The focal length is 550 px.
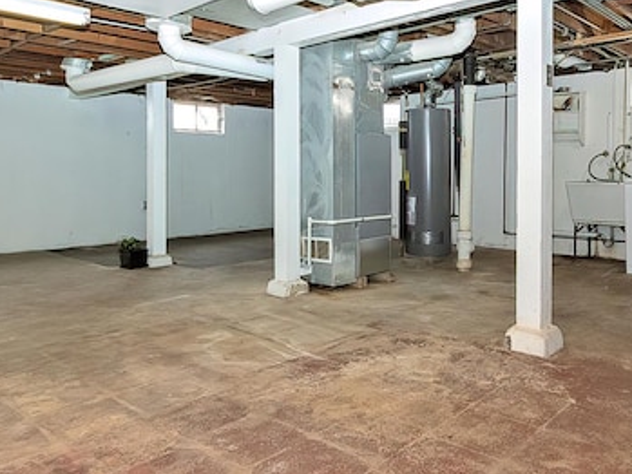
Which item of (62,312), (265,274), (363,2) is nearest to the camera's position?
(363,2)

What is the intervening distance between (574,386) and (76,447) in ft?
7.09

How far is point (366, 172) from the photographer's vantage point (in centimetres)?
495

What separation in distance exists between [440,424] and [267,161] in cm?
843

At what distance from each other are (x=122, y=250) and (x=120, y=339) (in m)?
3.05

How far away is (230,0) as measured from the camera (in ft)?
12.9

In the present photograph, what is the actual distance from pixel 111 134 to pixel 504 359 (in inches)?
290

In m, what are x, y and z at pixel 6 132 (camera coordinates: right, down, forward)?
(-4.11, -1.41, 7.72)

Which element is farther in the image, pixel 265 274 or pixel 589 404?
pixel 265 274

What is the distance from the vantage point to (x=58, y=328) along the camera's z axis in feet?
12.9

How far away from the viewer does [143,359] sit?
3.21 m

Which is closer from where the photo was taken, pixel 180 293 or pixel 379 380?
pixel 379 380

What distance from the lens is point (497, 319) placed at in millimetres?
3750

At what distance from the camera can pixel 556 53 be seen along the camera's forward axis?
5.41 metres

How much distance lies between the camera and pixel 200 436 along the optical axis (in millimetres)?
2232

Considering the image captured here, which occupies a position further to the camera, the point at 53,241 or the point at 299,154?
the point at 53,241

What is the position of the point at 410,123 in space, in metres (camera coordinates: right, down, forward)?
(1.19, -1.41, 6.65)

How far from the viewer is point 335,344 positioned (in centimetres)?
334

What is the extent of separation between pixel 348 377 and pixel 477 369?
67cm

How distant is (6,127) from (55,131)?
592 mm

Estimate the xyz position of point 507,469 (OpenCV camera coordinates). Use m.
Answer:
(0.66, 0.80, 1.86)

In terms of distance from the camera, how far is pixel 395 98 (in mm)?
8192

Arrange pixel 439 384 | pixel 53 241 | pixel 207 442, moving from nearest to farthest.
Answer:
pixel 207 442, pixel 439 384, pixel 53 241
